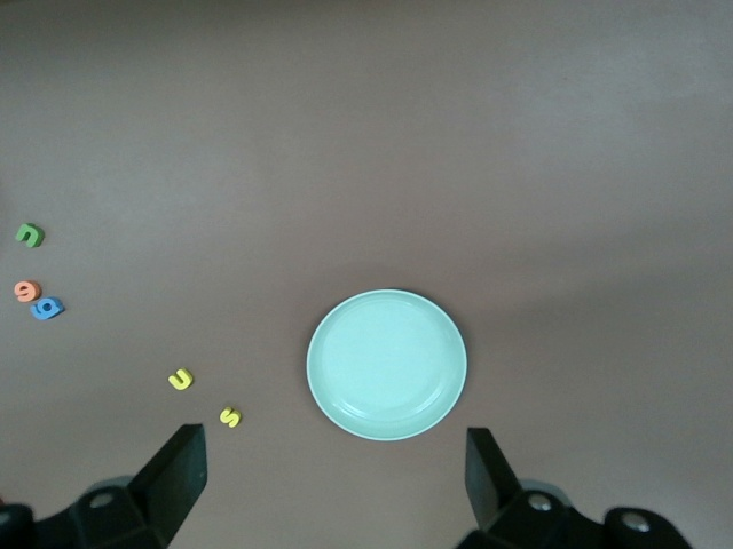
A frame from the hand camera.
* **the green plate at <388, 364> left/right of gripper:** Right.
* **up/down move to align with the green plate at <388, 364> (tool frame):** 10 cm down.
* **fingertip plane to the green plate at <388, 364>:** 40 cm.
